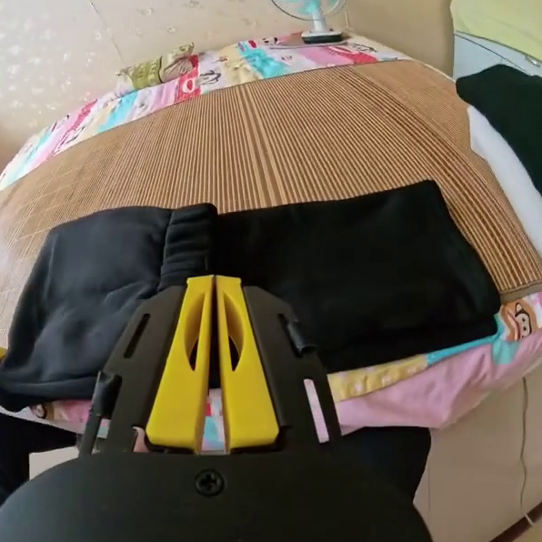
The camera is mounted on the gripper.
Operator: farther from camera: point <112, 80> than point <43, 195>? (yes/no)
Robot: Yes
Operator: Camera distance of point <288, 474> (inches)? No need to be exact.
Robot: 2
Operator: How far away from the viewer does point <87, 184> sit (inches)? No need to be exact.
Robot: 18
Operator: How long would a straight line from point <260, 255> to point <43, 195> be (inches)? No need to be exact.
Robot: 27
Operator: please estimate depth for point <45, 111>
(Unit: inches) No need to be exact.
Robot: 37
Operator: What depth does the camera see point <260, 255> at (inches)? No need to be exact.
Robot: 10
